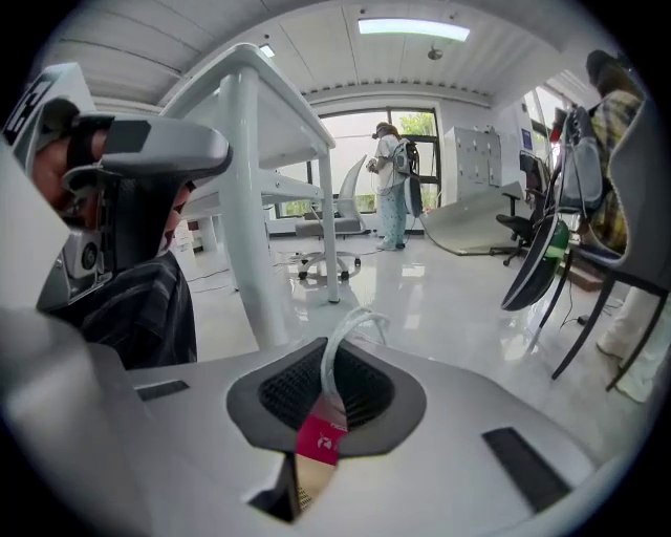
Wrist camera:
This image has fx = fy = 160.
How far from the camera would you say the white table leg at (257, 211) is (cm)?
Estimated at 23.8 centimetres.
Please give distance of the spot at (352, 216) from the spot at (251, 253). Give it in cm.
Looks like 91.3 centimetres.
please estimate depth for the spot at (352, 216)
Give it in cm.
Depth: 105.7 centimetres.
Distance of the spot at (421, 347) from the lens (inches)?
Looks like 19.8 inches.
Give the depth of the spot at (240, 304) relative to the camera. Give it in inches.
That's 33.3 inches.
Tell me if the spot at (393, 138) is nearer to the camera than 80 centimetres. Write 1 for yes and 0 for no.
0
